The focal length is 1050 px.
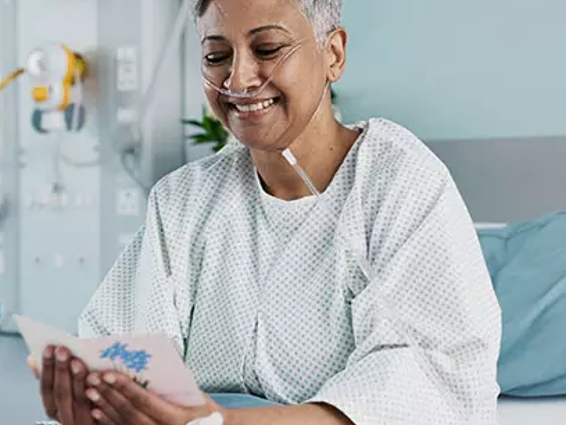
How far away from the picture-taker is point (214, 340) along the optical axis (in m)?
1.48

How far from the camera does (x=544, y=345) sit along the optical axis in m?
1.96

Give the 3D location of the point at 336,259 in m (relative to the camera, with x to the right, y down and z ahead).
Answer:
(0.07, 0.06, 1.40)

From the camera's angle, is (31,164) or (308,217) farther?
(31,164)

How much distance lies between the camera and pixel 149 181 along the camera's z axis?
2.71m

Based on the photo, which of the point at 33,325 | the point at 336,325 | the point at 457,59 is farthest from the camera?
the point at 457,59

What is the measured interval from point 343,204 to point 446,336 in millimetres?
246

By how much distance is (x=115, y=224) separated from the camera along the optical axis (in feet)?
9.03

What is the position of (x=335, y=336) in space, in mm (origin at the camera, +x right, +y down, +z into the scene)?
(69, 164, 1394)

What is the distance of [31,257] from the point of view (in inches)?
111

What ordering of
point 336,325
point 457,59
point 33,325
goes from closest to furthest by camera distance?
1. point 33,325
2. point 336,325
3. point 457,59

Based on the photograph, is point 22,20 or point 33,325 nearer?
point 33,325

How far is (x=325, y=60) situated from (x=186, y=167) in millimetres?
294

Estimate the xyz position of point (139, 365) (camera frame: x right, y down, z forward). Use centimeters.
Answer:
(-16, 17, 113)

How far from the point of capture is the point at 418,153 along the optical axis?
4.76ft

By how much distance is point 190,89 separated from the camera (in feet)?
9.13

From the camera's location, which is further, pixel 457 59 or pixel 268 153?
pixel 457 59

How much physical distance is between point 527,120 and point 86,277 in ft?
3.91

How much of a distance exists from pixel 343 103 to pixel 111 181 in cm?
65

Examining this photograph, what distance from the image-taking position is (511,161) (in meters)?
2.46

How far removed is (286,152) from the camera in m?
1.46

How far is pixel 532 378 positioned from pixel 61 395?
3.40 feet

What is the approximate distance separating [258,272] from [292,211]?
3.9 inches
